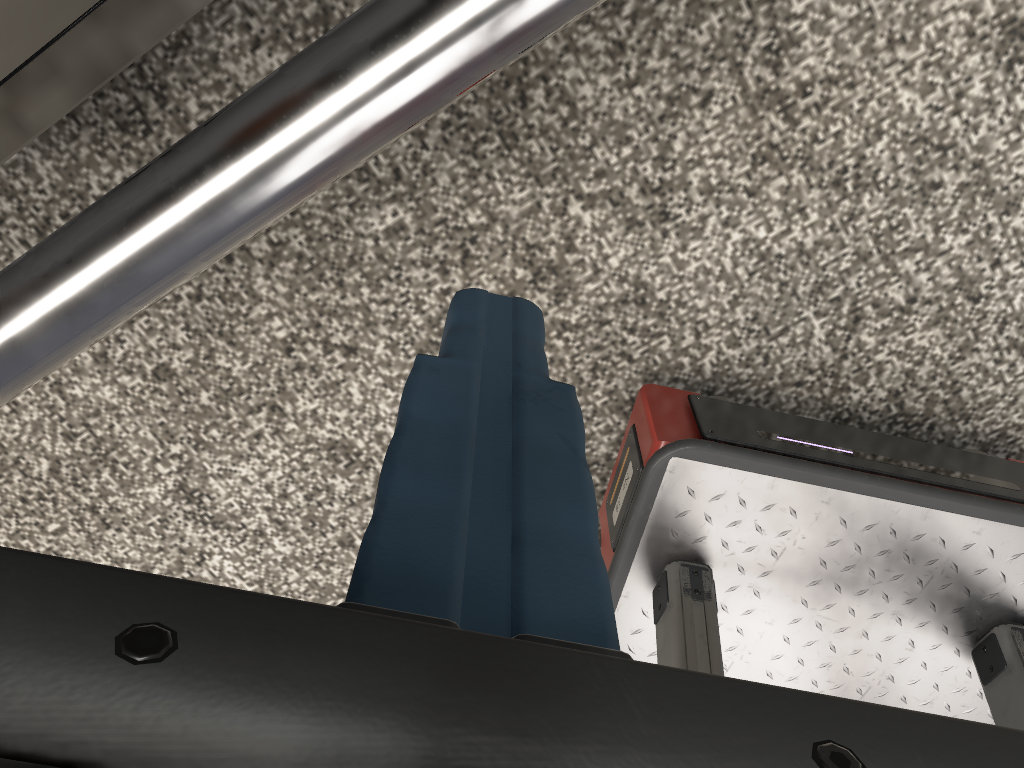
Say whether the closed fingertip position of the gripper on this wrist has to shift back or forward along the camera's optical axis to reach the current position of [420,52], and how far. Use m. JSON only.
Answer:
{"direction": "forward", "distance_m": 0.133}

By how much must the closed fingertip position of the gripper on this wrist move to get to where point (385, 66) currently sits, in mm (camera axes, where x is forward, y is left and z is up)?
(136, 45, 115)

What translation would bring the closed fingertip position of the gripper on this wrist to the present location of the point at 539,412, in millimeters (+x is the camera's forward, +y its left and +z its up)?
(-60, -10, -15)

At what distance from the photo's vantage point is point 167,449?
1117 mm

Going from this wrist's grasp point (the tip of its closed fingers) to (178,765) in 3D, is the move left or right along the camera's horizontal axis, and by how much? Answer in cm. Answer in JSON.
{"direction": "left", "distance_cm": 1.8}

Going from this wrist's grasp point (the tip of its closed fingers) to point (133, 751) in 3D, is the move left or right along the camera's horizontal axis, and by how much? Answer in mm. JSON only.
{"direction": "left", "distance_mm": 21}

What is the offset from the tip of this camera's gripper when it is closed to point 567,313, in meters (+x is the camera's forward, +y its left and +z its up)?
(0.813, -0.071, 0.072)

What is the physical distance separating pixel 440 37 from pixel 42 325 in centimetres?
22.5

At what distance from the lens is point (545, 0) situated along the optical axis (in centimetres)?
33.4

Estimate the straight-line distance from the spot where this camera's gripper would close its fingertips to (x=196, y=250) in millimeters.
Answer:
228

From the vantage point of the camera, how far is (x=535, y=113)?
0.92m

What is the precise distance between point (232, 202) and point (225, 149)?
22mm

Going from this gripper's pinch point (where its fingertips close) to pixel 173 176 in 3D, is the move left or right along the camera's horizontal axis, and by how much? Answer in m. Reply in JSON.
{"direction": "left", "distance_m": 0.139}

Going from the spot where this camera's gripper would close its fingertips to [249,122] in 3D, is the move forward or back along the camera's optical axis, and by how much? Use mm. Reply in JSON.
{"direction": "forward", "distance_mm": 151}

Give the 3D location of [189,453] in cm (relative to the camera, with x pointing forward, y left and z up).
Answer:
(111.9, 41.6, -9.0)

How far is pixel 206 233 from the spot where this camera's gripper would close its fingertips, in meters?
0.22

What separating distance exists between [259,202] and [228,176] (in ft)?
0.05

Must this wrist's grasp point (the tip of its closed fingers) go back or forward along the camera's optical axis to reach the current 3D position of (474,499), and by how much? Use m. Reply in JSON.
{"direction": "back", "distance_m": 0.088}

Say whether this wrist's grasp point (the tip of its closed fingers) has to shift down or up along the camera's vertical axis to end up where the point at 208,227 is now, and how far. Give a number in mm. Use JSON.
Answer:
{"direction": "up", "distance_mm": 58}

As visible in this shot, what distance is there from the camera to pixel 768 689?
0.08m
